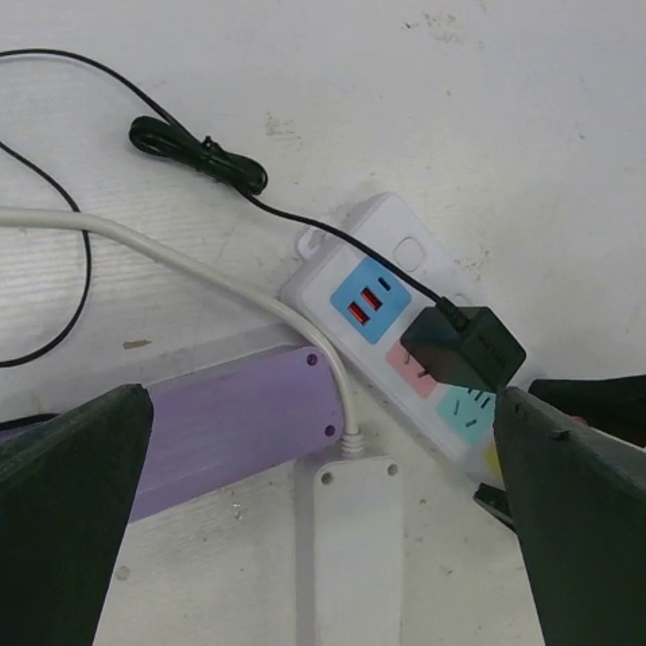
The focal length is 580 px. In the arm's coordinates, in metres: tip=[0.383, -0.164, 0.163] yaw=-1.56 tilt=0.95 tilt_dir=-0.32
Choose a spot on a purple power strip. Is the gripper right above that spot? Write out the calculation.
Purple power strip: pixel (230, 424)
Where the gripper would land: (213, 364)
Gap right in the image ~ 0.006 m
Gap up in the image ~ -0.026 m
Image right, in the arm's axes = (cos(yaw), sin(yaw)) = (cos(-1.56), sin(-1.56)) = (0.011, -1.000)
Image up, in the arm's axes = (-sin(yaw), cos(yaw)) = (1.000, 0.011)
Move = gap right * image right + gap up * image up = 0.006 * (0.011, -1.000) + (-0.026) * (1.000, 0.011) = (-0.026, -0.006) m
Target = tip + move = (0.383, -0.164) + (-0.026, -0.006) = (0.357, -0.170) m
Length of the move = sqrt((-0.026)**2 + (-0.006)**2) = 0.027 m
Lined up (within 0.02 m)? 0.027 >= 0.02, so no
